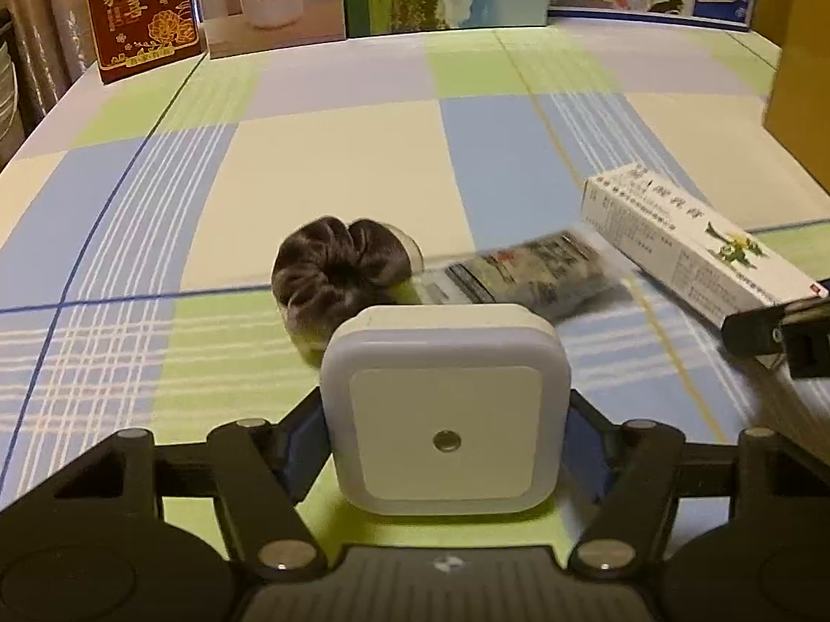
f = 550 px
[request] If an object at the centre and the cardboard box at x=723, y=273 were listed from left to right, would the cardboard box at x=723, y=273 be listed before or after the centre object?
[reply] after
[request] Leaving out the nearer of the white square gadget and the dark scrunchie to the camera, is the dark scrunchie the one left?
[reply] yes
